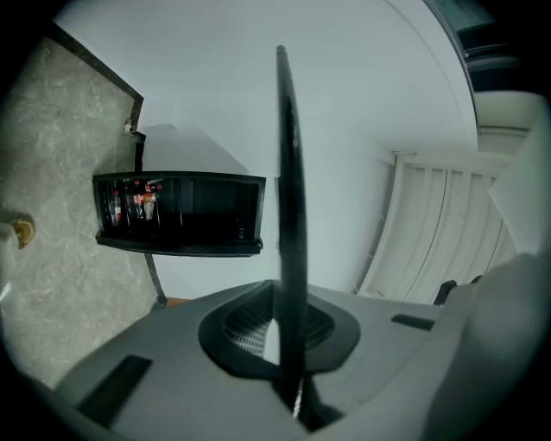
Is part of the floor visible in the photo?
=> Yes, it is.
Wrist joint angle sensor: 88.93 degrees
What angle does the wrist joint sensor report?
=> The wrist joint sensor reports 88.93 degrees.
Depth check: is the shelf at (206, 211) in front of point (377, 288) from the camera's point of view? Yes or no?
=> yes
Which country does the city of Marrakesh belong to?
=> Marrakesh is in Morocco.
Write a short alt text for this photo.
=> A sideways fisheye view from a gripper's camera shows a black open unit holding a few bottles against a pale wall.
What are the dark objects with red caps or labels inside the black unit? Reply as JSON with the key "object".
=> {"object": "bottles"}
